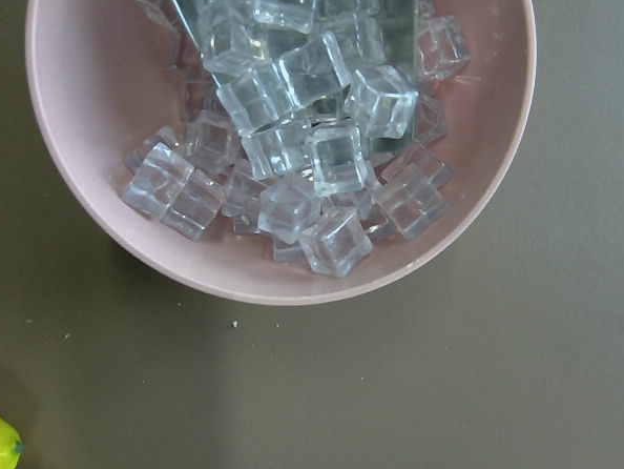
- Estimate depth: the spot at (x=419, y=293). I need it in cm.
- 29.9 centimetres
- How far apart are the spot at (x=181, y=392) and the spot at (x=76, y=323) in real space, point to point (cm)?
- 7.5 centimetres
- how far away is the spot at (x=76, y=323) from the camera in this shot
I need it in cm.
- 29.0 centimetres
